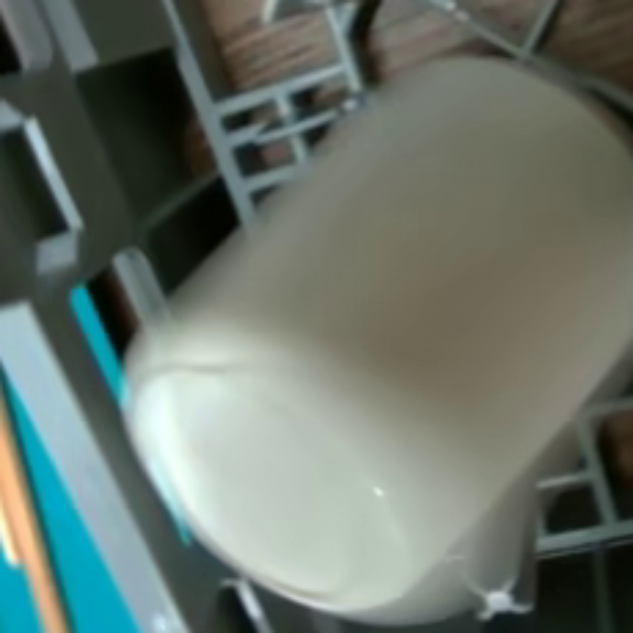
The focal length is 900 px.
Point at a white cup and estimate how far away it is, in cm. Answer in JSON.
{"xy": [375, 364], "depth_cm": 11.6}
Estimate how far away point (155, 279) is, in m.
0.169
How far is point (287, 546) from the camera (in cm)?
12.9
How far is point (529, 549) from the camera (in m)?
0.156
